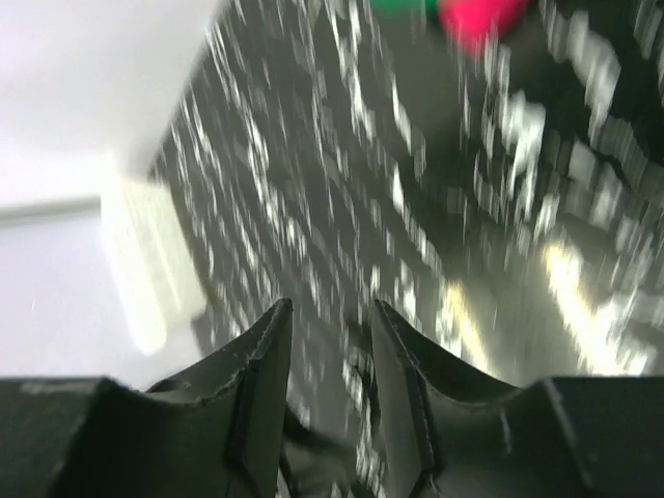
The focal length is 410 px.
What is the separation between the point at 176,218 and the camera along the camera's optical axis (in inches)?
33.44

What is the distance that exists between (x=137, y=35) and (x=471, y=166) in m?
0.485

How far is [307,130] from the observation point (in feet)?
1.522

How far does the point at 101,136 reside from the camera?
2.364 ft

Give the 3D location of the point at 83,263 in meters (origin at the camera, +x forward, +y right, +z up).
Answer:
(0.904, -0.567, -0.021)

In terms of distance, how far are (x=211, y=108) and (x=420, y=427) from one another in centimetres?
65.3

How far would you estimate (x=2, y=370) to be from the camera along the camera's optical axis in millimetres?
774

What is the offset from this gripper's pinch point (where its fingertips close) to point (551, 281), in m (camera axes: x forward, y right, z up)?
(0.143, 0.157, -0.001)

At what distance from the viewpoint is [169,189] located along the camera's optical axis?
0.849 metres

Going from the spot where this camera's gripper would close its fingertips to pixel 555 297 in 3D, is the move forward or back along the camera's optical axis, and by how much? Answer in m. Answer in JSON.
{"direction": "forward", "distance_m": 0.143}

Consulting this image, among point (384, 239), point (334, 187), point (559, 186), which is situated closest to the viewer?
point (559, 186)

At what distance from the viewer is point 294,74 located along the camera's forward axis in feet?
1.509

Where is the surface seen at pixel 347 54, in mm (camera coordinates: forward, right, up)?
(394, 11, 194)

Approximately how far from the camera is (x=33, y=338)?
32.05 inches

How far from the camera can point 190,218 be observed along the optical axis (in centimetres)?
79.7

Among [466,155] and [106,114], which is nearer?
[466,155]

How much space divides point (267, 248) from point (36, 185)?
1.785 feet

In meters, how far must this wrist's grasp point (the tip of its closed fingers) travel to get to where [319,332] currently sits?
0.398

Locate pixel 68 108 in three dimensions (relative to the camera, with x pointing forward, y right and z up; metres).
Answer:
(0.619, -0.412, 0.223)

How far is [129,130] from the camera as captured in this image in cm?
73.7

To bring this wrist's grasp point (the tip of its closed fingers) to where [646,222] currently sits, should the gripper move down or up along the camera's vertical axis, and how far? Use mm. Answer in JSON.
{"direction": "up", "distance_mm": 38}

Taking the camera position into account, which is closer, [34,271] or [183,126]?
[183,126]

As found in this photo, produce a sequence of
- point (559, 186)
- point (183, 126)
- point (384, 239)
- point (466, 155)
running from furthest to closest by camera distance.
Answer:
1. point (183, 126)
2. point (384, 239)
3. point (466, 155)
4. point (559, 186)

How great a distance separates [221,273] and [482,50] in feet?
1.889

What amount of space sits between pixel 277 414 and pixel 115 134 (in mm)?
774

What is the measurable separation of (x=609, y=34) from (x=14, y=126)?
2.450 feet

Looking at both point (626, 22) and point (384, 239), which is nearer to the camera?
point (626, 22)
